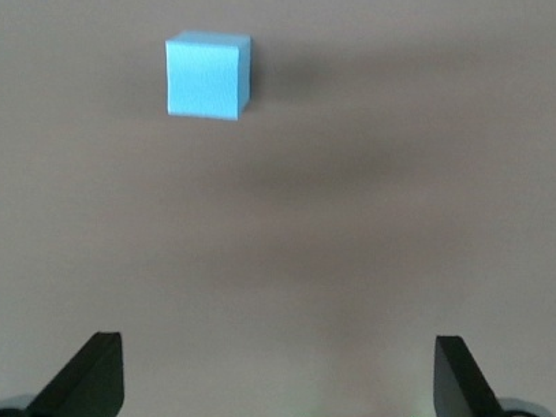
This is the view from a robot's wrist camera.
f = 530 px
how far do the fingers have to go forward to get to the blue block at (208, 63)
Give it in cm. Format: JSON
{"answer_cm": 27.2}

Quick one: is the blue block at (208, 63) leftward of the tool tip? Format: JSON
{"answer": true}

